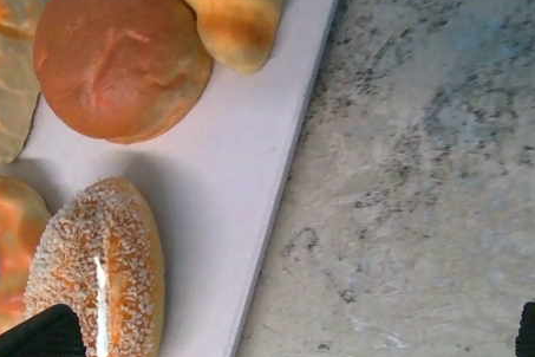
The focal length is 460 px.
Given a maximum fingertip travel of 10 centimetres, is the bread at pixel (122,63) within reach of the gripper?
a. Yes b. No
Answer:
b. No
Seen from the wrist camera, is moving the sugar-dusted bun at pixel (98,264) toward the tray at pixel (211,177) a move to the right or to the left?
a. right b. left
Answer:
a. right
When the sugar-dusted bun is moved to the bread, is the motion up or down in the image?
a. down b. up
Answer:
b. up
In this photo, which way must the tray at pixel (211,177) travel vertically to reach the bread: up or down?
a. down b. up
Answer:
b. up
